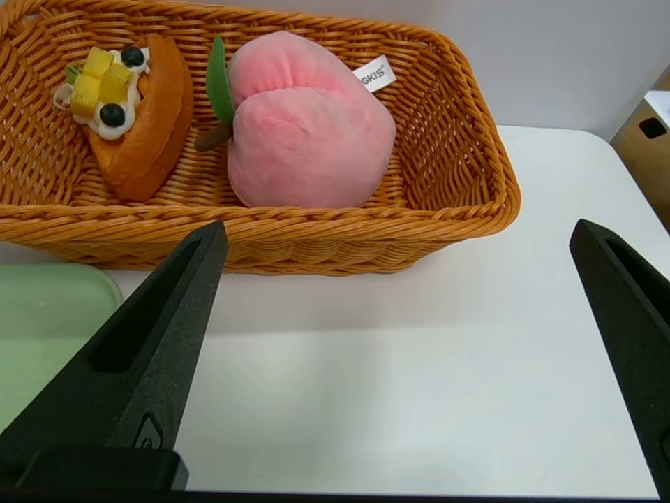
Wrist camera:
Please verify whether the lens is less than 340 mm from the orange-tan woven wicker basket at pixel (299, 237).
yep
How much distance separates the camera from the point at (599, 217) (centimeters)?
approx. 37.0 cm
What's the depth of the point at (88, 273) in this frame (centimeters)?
approx. 27.0 cm
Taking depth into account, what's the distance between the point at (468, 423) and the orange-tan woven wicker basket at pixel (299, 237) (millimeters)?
approx. 144 mm
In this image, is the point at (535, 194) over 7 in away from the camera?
yep
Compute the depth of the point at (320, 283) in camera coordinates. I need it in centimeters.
approx. 29.9 cm
